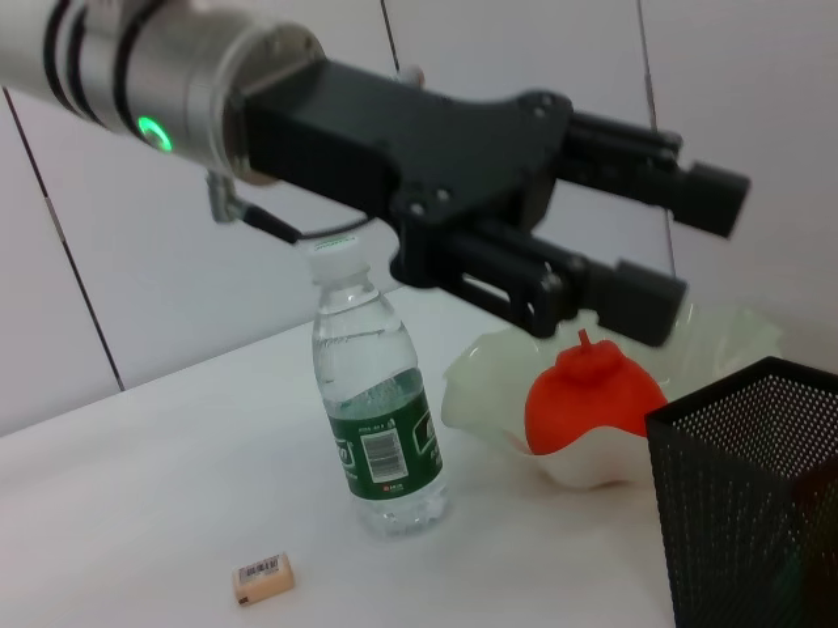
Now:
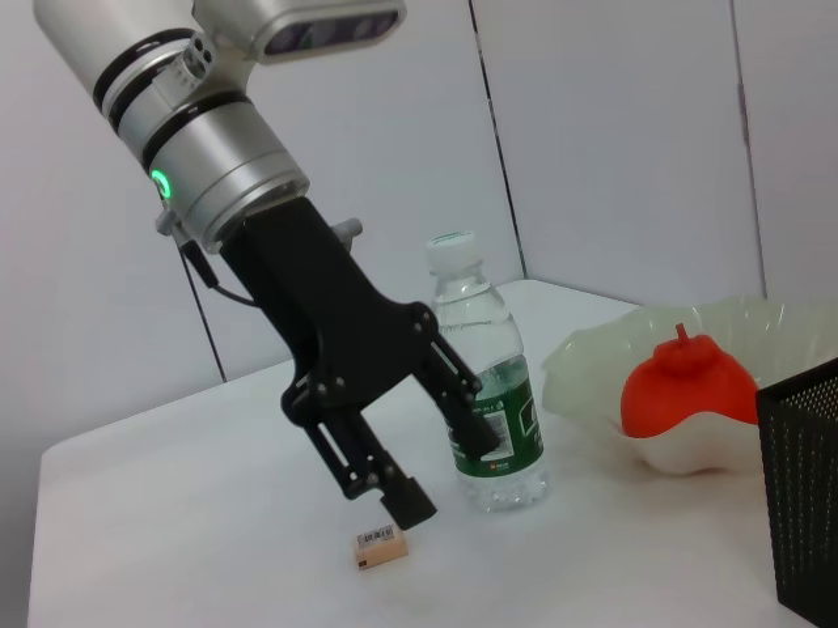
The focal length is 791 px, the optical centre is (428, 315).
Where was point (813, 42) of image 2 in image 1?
[717, 31]
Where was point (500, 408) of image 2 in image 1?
[392, 427]
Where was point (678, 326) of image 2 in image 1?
[581, 332]
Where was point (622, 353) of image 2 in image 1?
[529, 357]
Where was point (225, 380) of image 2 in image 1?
[123, 388]
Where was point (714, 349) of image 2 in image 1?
[617, 356]
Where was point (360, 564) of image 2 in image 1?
[241, 601]
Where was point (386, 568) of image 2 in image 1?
[270, 604]
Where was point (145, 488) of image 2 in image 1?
[22, 514]
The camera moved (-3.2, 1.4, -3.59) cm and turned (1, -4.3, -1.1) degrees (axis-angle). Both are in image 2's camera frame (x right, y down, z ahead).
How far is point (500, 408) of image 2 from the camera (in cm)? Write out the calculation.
Match in image 1: (392, 427)
Lens distortion: small
With the camera's turn undone = (392, 427) rotated by (-1, 4.3, 1.1) degrees = (449, 441)
Disparity in x = 449 − 500 = -51 px
Pixels from centre = 449 − 428 = 21 px
Depth = (focal length × move right − pixels from centre × move ahead) / disparity = (791 × (-3.2) − 21 × (-3.59)) / (-51) = (-2531.2 − (-75.39)) / (-51) = -2455.81 / (-51) = 48.2 cm
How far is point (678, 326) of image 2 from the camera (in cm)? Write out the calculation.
Match in image 1: (581, 332)
Lens distortion: small
With the camera's turn undone = (581, 332) rotated by (-1, 4.3, 1.1) degrees = (643, 350)
Disparity in x = 643 − 678 = -35 px
Pixels from centre = 643 − 428 = 215 px
Depth = (focal length × move right − pixels from centre × move ahead) / disparity = (791 × (-3.2) − 215 × (-3.59)) / (-35) = (-2531.2 − (-771.85)) / (-35) = -1759.35 / (-35) = 50.3 cm
